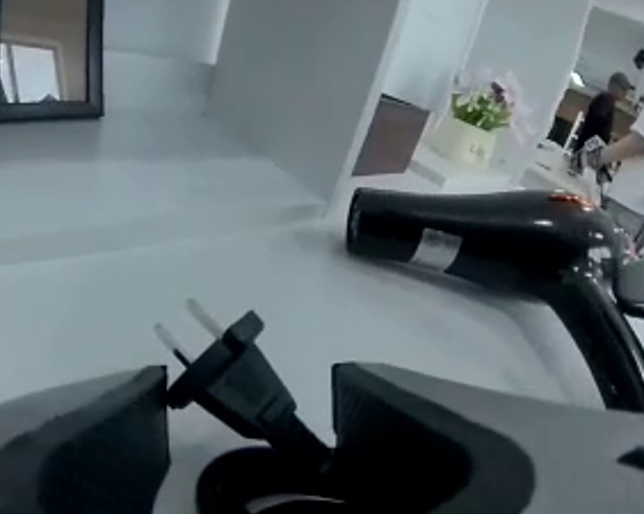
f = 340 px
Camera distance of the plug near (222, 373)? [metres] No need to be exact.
0.09 m.

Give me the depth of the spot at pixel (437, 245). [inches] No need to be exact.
Maybe 9 in.

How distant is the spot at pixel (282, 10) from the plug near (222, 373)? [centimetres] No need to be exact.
Close to 31 cm.

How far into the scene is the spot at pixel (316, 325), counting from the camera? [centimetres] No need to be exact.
18 cm.

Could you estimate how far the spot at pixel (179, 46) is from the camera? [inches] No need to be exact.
Estimated at 13 in.

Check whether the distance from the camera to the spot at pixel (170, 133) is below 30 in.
Yes

